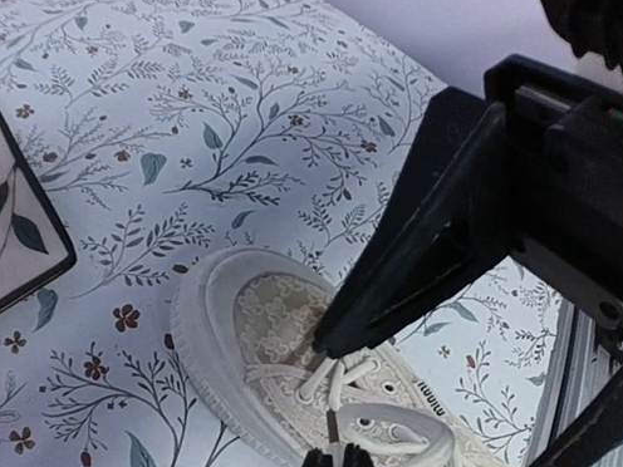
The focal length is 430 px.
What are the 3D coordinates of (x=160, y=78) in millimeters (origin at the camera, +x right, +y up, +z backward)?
(-140, 143, -363)

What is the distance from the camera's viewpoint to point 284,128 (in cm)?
38.0

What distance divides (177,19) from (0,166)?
28.7 centimetres

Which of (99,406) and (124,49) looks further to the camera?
(124,49)

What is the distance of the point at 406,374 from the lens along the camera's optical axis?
21.6 cm

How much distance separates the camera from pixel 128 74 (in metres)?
0.352

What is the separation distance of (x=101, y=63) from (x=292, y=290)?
0.294 m

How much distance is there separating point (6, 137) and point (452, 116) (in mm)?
288

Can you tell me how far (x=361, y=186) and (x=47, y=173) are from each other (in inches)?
10.03

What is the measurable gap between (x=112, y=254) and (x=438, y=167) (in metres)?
0.215

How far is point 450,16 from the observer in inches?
22.18

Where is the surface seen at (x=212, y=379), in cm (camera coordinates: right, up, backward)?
(-4.8, -7.0, -19.6)

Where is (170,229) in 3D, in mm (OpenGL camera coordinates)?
(-94, 3, -276)

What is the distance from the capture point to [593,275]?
11.2 cm

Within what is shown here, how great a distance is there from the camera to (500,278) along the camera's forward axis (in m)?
0.369

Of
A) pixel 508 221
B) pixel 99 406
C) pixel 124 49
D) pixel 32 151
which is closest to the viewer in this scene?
pixel 508 221

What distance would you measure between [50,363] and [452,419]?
218mm

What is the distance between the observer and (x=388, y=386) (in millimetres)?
205

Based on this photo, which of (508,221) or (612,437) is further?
(508,221)

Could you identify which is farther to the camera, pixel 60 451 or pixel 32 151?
pixel 32 151

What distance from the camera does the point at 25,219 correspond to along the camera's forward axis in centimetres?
22.3

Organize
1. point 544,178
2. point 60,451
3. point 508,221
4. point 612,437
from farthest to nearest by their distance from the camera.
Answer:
point 60,451, point 508,221, point 544,178, point 612,437

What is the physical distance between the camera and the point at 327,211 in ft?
1.108
